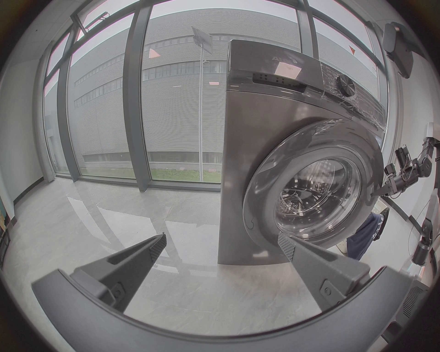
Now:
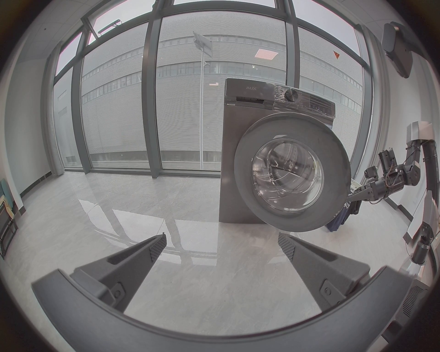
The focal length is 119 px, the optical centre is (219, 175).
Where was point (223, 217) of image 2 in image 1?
[224, 260]
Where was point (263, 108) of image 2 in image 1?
[305, 102]
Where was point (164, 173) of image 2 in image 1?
[154, 185]
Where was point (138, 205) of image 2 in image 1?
[120, 231]
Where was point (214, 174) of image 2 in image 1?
[211, 188]
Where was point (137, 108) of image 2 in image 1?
[121, 109]
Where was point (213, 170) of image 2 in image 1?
[212, 182]
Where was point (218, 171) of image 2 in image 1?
[217, 183]
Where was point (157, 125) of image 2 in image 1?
[144, 128]
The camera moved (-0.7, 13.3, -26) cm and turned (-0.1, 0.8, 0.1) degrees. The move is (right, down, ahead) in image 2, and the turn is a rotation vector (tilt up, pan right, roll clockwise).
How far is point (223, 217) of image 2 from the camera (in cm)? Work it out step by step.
Match in image 1: (224, 260)
Lens distortion: too large to triangulate
Depth ≈ 76.2 cm
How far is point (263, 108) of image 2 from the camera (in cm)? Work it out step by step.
Match in image 1: (305, 102)
Lens distortion: too large to triangulate
Depth ≈ 46.1 cm
